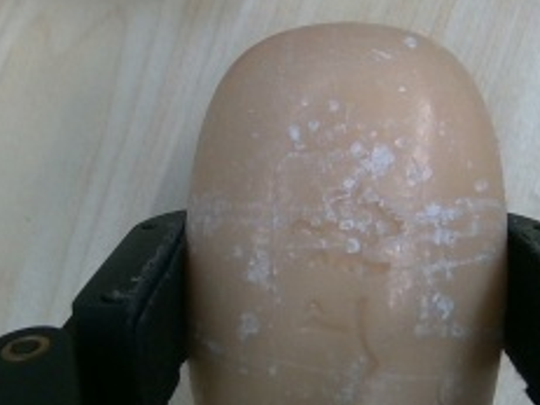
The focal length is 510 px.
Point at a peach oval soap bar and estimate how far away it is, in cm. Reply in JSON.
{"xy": [347, 218], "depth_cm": 7.3}
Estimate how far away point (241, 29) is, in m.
0.141
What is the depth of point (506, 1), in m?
0.138
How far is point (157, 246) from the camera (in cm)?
8.1
